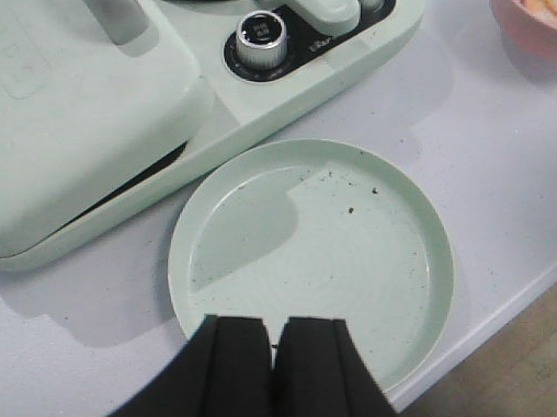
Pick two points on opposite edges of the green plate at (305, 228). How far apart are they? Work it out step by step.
Physical span ≈ 18.3 cm
Opposite edges: (180, 216), (452, 290)
Apparent span = √((452 - 180)² + (290 - 216)²) = 282 px
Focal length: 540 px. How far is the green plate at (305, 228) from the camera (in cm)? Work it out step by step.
Distance = focal length · physical span / apparent span = 540 · 18.3 / 282 = 35.0 cm
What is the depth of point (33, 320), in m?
0.35
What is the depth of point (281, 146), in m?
0.38
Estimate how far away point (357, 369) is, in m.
0.10
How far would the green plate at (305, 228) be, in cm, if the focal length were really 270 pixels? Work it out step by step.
Distance = focal length · physical span / apparent span = 270 · 18.3 / 282 = 17.5 cm
